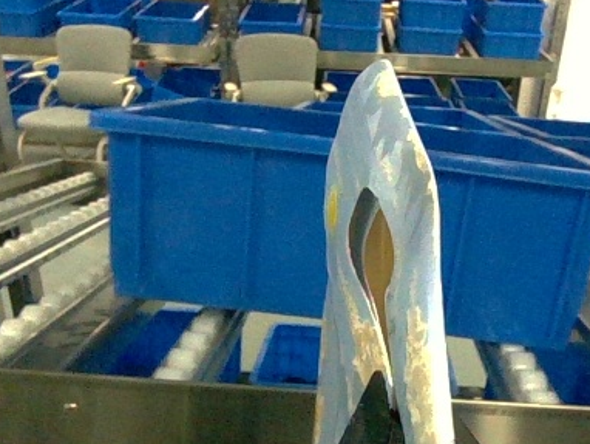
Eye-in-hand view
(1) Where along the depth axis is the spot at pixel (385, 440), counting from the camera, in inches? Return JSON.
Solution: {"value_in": 3.0}
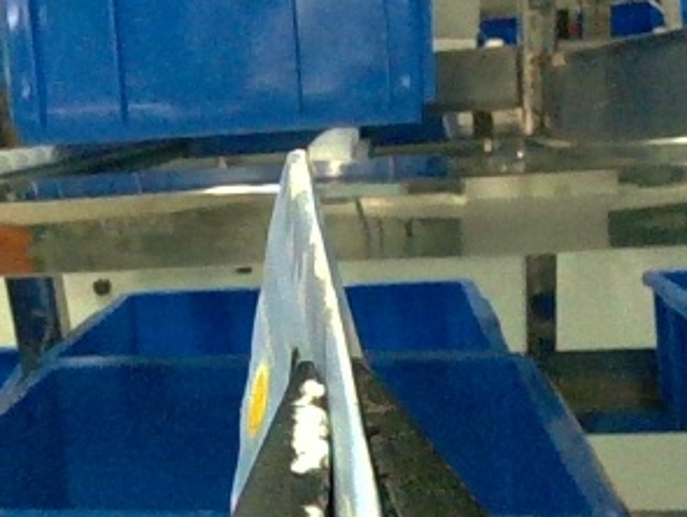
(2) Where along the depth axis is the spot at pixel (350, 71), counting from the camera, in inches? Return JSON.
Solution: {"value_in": 27.2}
